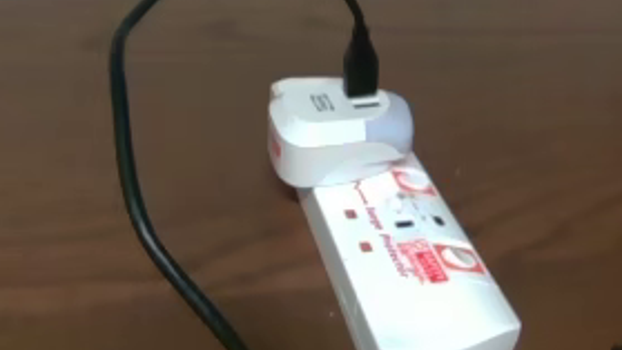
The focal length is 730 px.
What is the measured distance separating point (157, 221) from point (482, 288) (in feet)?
0.53

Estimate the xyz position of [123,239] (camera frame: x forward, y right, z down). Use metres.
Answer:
(0.357, -0.093, 0.032)

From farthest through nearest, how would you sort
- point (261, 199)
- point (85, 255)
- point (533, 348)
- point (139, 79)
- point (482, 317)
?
1. point (139, 79)
2. point (261, 199)
3. point (85, 255)
4. point (533, 348)
5. point (482, 317)

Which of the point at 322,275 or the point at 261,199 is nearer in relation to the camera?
the point at 322,275

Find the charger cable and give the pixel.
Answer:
(143, 217)

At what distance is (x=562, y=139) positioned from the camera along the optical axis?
0.46 metres

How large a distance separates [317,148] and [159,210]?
93 millimetres

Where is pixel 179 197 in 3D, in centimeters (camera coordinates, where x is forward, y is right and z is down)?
(38.5, -7.1, 1.2)

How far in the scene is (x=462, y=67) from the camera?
528 mm

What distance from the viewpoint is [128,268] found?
1.116 feet

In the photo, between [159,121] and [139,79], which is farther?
[139,79]

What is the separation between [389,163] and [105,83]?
215 mm

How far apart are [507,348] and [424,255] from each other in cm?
5.0

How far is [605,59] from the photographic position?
55.2cm

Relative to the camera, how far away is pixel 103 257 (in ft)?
1.14

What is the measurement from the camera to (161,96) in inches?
18.38

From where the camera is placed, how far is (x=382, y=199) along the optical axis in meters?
0.35

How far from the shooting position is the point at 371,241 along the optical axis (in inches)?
12.97

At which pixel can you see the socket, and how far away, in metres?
(418, 261), 0.320 metres
